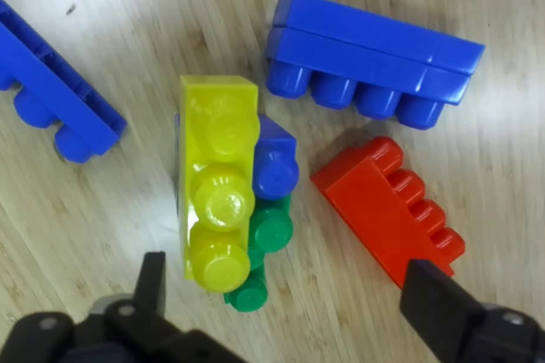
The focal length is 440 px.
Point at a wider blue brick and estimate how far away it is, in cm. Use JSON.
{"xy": [393, 85], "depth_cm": 27.2}
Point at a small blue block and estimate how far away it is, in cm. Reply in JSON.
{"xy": [15, 59], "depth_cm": 24.2}
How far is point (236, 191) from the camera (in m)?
0.179
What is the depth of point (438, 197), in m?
0.344
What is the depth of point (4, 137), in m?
0.289
